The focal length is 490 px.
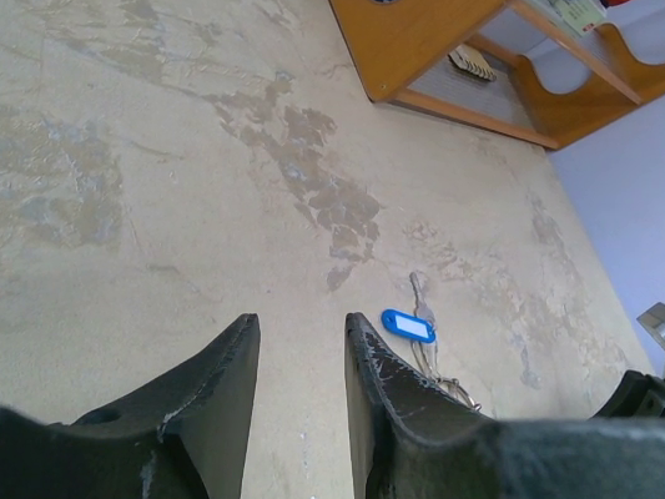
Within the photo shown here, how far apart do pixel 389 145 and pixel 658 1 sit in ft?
1.867

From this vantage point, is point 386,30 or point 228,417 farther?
point 386,30

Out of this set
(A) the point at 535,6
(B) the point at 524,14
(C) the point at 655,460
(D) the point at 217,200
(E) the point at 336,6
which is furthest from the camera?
(E) the point at 336,6

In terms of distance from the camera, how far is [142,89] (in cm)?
31.7

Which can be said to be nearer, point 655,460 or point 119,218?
point 655,460

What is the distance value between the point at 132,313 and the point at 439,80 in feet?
1.702

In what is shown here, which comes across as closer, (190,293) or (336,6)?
(190,293)

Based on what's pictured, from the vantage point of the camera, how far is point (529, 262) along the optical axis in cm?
58.5

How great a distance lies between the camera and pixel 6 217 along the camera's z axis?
232 millimetres

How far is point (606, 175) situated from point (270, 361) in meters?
0.710

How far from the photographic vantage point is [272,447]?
10.72 inches

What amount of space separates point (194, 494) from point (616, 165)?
34.00 inches

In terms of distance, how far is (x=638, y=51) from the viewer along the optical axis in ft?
2.456

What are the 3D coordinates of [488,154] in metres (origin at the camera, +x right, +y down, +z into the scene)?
(0.207, -0.127, 0.643)

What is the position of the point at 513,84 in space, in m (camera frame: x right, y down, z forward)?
(0.316, -0.289, 0.843)

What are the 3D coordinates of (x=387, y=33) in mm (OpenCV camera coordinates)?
(55, -216, 480)

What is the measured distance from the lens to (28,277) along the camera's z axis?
227mm

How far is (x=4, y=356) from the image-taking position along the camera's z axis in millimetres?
209

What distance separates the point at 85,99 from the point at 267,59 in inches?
7.01

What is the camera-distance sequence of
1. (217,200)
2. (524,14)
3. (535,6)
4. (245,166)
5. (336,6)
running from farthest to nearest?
(336,6), (535,6), (524,14), (245,166), (217,200)

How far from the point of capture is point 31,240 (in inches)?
9.24

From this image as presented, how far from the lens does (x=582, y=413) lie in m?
0.516

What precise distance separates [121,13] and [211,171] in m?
0.131
